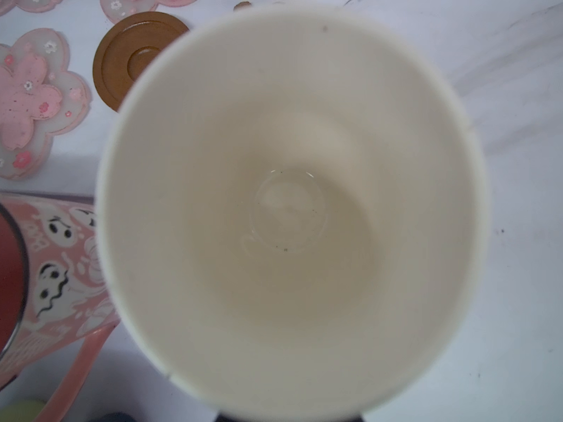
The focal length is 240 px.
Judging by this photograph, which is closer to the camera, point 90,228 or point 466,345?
point 90,228

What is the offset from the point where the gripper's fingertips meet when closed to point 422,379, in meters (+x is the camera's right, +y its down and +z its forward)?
(0.118, 0.087, 0.107)

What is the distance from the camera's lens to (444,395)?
0.659 feet

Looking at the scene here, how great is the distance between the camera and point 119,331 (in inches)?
8.69

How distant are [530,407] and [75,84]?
504 millimetres

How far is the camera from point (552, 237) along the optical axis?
0.206 metres

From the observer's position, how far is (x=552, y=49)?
221 mm

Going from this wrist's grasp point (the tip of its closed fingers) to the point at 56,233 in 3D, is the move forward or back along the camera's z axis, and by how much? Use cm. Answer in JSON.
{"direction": "forward", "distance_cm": 2.7}

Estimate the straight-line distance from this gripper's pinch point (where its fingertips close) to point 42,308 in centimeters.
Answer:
11.1

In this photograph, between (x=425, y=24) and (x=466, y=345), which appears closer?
(x=466, y=345)

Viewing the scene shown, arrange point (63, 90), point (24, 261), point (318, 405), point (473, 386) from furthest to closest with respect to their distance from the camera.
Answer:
point (63, 90), point (473, 386), point (24, 261), point (318, 405)

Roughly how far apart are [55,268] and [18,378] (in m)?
0.199

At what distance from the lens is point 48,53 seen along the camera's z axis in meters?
0.253

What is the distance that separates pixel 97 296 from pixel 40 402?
6.52 inches

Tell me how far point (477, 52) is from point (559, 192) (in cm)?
14.4

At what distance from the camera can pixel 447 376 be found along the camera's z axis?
0.663 feet

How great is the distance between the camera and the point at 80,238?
13.5 cm

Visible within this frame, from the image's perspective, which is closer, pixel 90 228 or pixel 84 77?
pixel 90 228

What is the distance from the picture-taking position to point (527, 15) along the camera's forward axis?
0.226 m

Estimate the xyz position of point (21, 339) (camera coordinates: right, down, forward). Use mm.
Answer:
(-114, 53, 108)

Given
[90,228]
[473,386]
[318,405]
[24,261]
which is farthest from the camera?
[473,386]

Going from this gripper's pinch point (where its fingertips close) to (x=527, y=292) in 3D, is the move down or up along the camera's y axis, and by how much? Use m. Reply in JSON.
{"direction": "down", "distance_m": 0.020}

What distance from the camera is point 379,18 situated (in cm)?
23.5

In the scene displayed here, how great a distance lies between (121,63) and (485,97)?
0.364 m

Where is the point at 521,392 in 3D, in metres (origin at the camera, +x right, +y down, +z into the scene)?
(0.197, 0.139, 0.198)

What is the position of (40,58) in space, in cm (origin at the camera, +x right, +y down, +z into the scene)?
(-26.1, -15.5, 25.2)

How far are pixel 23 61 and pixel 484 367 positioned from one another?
1.739 ft
